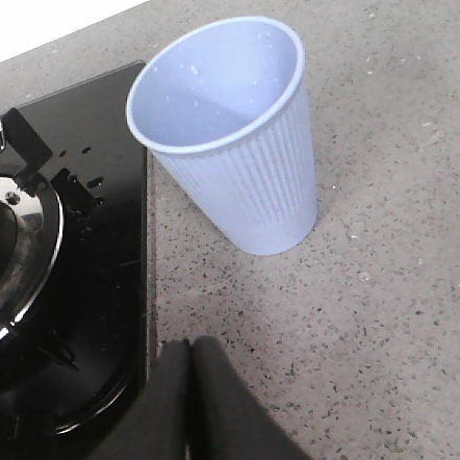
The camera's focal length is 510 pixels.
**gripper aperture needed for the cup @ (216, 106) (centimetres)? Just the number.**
7.6

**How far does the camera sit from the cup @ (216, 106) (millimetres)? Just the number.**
278

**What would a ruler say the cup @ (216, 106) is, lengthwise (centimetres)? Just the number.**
11.0

